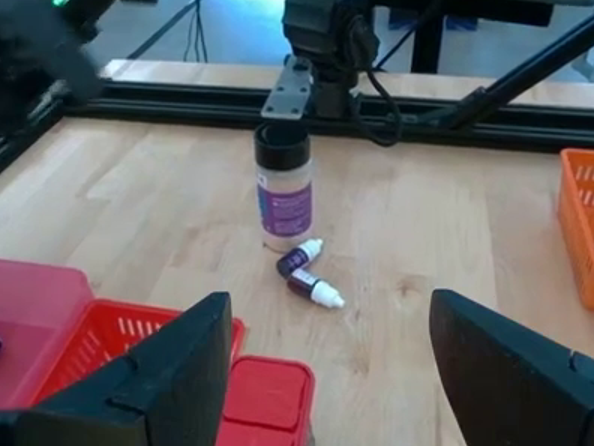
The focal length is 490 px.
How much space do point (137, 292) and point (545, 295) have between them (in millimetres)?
338

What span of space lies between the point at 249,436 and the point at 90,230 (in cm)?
31.3

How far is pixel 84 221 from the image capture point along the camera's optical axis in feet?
1.580

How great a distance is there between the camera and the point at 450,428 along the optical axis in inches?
12.48

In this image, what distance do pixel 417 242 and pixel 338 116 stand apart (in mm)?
203

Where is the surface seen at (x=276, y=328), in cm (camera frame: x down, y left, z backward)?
(8.2, 1.6, -38.0)

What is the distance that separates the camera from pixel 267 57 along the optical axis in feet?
8.626

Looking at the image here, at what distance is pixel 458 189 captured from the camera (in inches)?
19.62

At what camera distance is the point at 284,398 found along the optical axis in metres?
0.248

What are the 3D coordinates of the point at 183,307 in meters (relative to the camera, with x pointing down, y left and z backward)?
(0.069, 0.094, -0.398)

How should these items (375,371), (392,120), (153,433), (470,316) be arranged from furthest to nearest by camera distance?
(392,120)
(375,371)
(470,316)
(153,433)

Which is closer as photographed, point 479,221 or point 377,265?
point 377,265

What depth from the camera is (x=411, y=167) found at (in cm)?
52.9

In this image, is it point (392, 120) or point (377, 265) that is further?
point (392, 120)

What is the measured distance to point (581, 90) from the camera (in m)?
0.649

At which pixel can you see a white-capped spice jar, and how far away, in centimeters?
(285, 186), 39.1 centimeters

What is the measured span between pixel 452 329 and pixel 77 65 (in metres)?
0.200

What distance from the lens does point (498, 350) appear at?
0.259 ft

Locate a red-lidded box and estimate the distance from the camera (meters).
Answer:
[266,413], 0.242 meters
